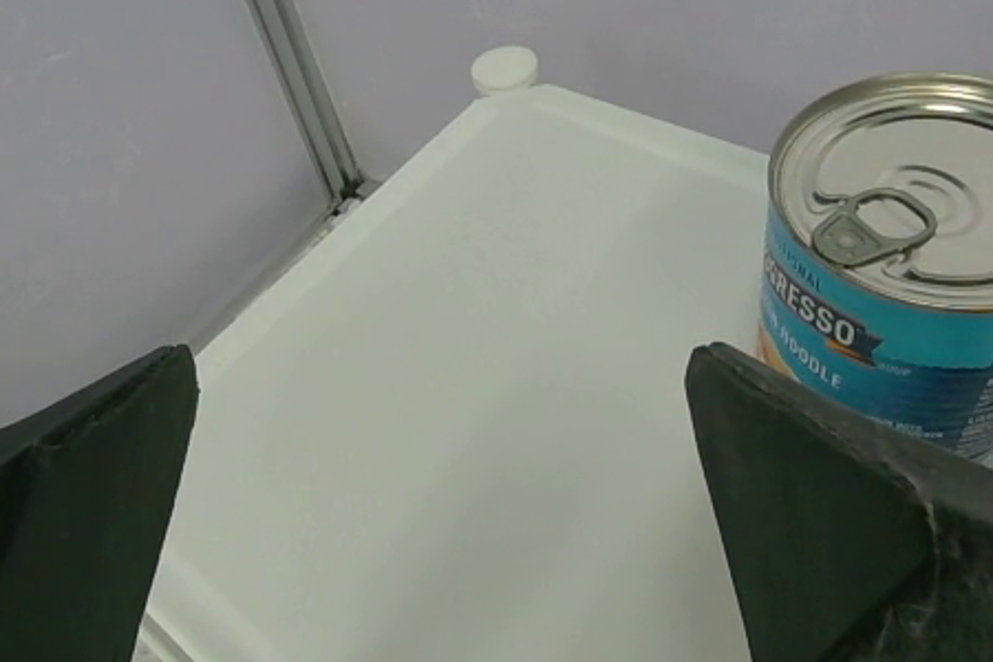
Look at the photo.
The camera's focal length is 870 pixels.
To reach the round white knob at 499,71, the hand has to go right.
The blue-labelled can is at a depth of 21.8 centimeters.
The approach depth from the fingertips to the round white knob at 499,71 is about 28.3 centimeters.
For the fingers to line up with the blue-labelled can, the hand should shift 12.9 centimeters to the right.
